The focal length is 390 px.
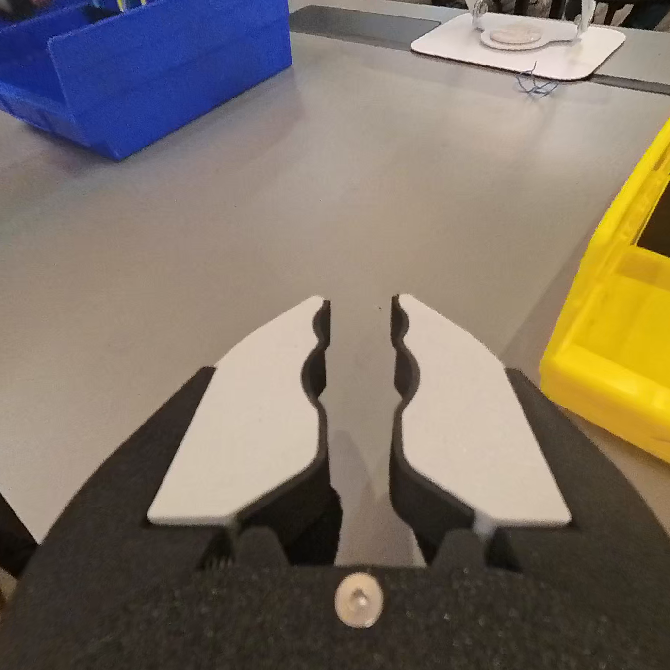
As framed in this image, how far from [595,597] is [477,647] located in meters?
0.02

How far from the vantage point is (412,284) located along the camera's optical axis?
0.830ft

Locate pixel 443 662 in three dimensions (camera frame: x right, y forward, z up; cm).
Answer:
(1.3, 4.4, -3.7)

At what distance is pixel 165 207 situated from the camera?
0.34 meters

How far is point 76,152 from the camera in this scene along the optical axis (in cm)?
42.0

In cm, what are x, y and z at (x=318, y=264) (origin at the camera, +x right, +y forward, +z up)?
(-0.9, 27.6, 5.0)

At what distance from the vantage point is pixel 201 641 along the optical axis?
4.7cm

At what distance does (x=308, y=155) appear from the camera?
36.7 centimetres

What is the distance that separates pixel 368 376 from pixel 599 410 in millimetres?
110

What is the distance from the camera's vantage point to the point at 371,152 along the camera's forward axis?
0.36 meters

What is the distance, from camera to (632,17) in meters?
1.55

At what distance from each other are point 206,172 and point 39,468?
0.27m

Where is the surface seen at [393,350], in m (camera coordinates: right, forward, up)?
(0.036, 0.224, -0.009)

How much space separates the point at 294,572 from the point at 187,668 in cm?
1.4

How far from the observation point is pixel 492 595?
0.160 feet

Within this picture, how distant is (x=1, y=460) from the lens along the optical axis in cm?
21.7
